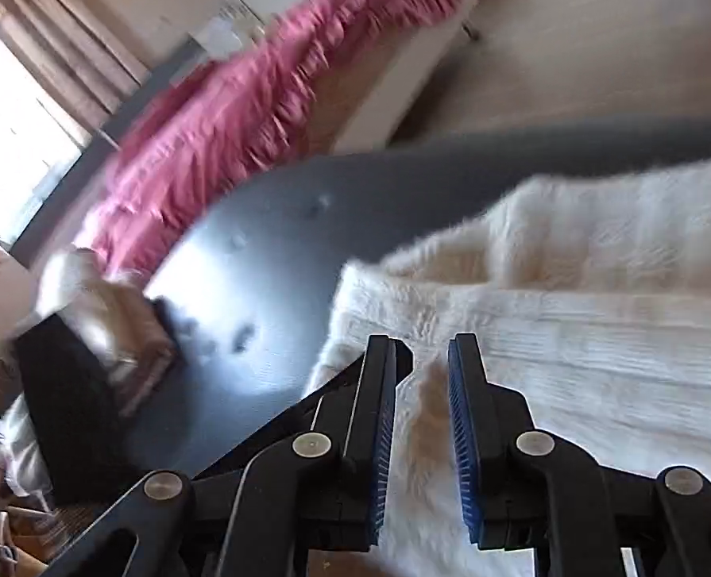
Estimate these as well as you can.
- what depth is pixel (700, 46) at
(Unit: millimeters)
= 890
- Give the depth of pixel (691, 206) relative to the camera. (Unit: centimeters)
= 15.2
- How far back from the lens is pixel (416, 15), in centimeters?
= 143.4
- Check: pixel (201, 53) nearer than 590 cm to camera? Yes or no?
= yes
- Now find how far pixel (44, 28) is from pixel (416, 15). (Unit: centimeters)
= 257.3
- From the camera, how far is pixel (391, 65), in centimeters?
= 140.9
